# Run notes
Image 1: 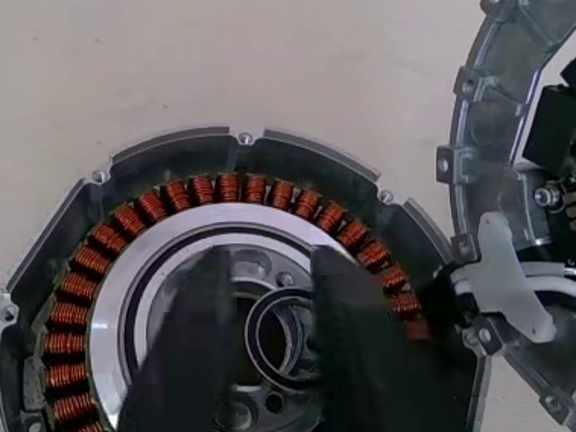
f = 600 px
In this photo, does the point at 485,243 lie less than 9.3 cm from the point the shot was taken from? no
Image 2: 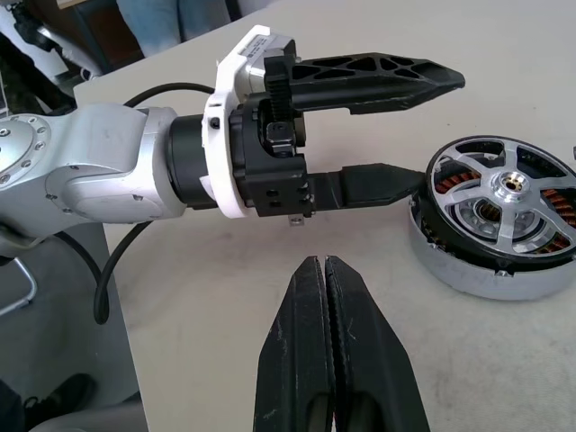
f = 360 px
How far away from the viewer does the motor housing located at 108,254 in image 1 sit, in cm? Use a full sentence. The motor housing located at 108,254 in image 1 appears at a camera distance of 12 cm.
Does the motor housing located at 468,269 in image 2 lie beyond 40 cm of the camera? no
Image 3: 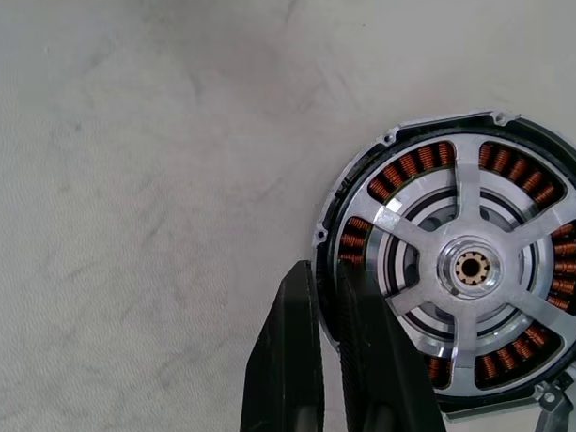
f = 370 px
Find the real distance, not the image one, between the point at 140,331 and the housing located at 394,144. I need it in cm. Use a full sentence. Measured in 3D, the distance from the point at 140,331 to the housing located at 394,144 is 10 cm.
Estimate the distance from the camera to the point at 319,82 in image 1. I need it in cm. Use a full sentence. The z-distance from the camera to the point at 319,82 in image 1 is 19 cm.
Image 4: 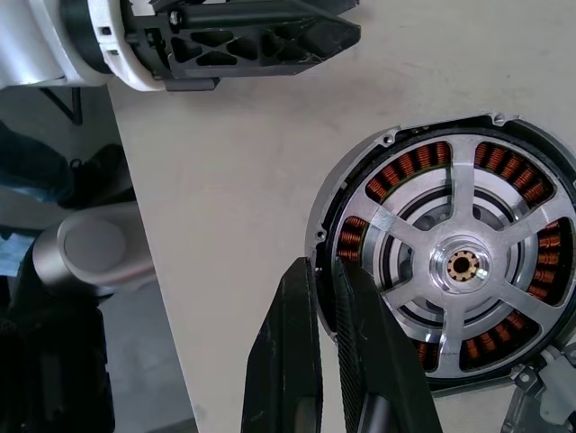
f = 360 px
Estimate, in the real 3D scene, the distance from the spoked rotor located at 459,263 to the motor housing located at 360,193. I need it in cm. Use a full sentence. The spoked rotor located at 459,263 and the motor housing located at 360,193 sit about 3 cm from each other.
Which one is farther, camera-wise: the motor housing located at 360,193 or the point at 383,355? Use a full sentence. Between the point at 383,355 and the motor housing located at 360,193, the one that lies farther from the camera is the motor housing located at 360,193.
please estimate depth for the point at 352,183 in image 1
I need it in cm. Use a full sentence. Along the camera's viewing axis, the point at 352,183 in image 1 is 14 cm out.
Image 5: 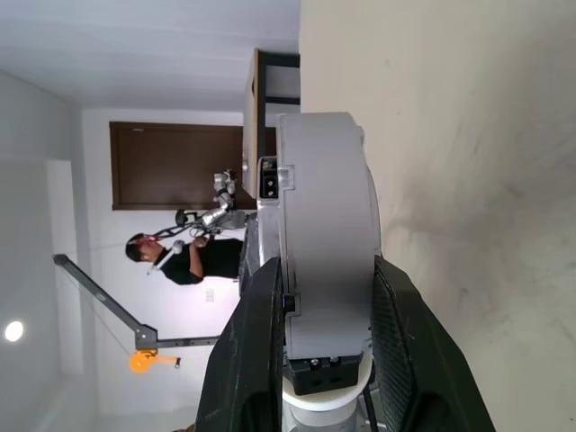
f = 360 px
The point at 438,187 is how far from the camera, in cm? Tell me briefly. The point at 438,187 is at a depth of 25 cm.
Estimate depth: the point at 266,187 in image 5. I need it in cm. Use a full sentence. The point at 266,187 in image 5 has a depth from the camera of 11 cm.
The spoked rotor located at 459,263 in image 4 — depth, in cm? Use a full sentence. Seen from the camera, the spoked rotor located at 459,263 in image 4 lies at a depth of 9 cm.
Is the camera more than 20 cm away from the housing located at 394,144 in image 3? no
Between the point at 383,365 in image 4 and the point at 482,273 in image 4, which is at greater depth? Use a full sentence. Of the point at 383,365 in image 4 and the point at 482,273 in image 4, the one sitting further away is the point at 482,273 in image 4.
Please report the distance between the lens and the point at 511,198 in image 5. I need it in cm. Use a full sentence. The picture puts the point at 511,198 in image 5 at a depth of 18 cm.
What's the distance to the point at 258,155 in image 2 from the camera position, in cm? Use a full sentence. The point at 258,155 in image 2 appears at a camera distance of 16 cm.
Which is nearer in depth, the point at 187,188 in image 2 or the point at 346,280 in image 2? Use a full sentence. Comparing the point at 187,188 in image 2 and the point at 346,280 in image 2, the smaller distance from the camera belongs to the point at 346,280 in image 2.
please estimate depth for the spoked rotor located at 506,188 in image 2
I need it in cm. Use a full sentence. Looking through the camera, the spoked rotor located at 506,188 in image 2 is about 18 cm away.
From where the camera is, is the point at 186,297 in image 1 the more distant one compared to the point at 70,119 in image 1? no
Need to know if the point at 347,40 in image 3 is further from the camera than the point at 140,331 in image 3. yes
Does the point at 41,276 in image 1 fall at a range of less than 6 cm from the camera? no
